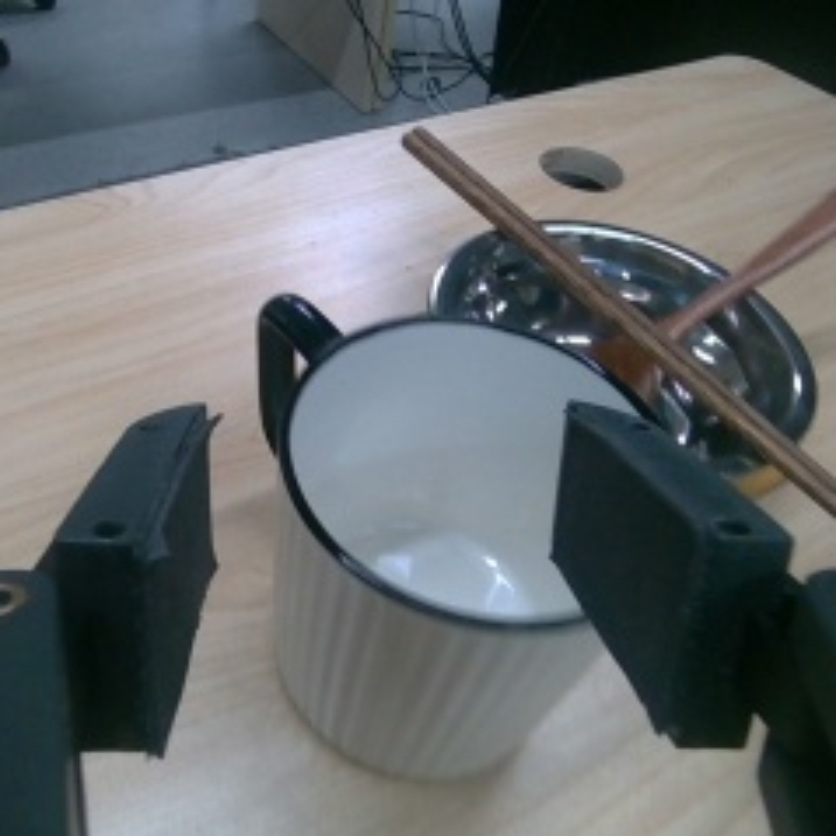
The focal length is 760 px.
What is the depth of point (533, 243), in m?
0.284
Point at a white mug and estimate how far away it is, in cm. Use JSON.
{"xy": [438, 641], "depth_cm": 14.4}
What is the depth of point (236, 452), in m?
0.285
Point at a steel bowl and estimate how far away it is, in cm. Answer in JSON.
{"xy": [494, 288], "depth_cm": 29.8}
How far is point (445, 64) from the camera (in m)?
1.831
